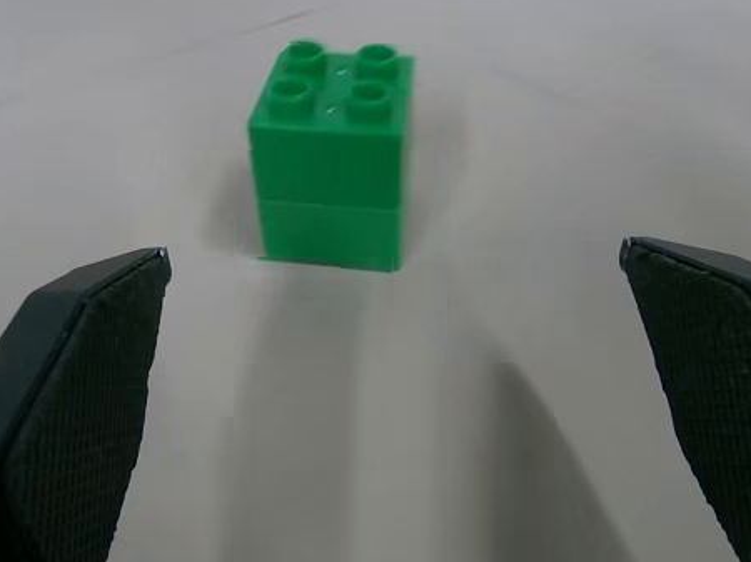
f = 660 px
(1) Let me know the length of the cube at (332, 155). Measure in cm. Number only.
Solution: 4.8
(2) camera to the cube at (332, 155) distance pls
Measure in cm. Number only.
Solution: 13.2
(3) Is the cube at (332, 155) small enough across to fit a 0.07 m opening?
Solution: Yep.
